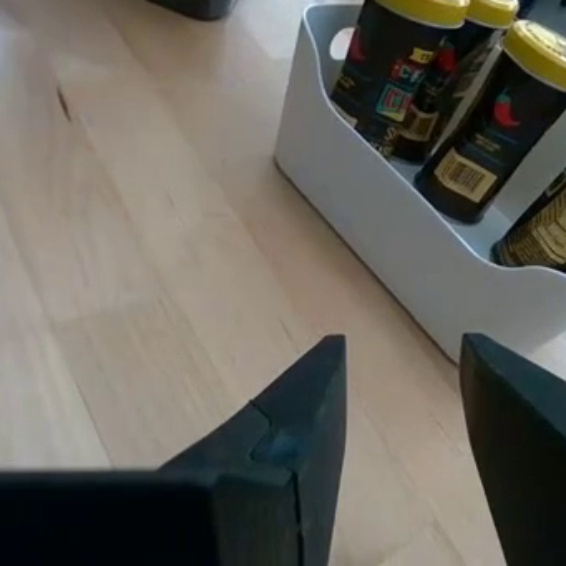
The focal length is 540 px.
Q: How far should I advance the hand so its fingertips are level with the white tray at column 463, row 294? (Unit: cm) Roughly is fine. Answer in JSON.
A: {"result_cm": 12}
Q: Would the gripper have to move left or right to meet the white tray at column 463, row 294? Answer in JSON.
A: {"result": "right"}
